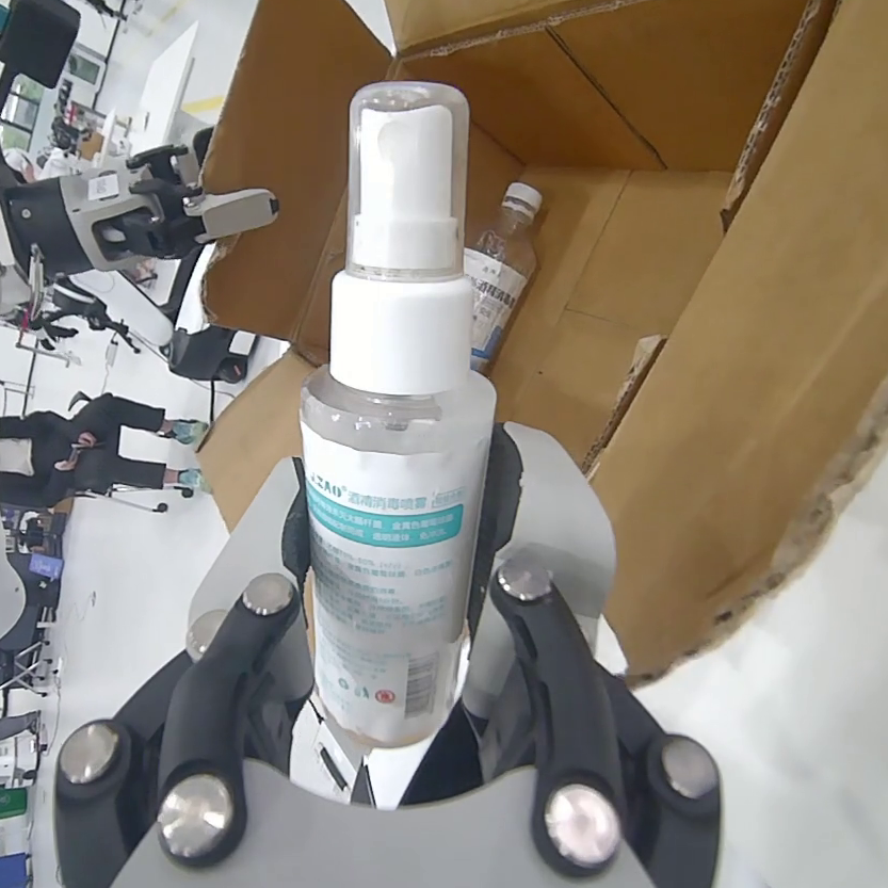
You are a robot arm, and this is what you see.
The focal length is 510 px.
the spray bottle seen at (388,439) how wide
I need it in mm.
Approx. 38 mm.
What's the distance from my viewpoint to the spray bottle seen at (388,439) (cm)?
Approx. 9.3 cm.
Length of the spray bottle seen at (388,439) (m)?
Approx. 0.139 m.
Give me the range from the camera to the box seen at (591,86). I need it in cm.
Approx. 29.1 cm.
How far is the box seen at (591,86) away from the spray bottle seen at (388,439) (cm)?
Approx. 31.8 cm.
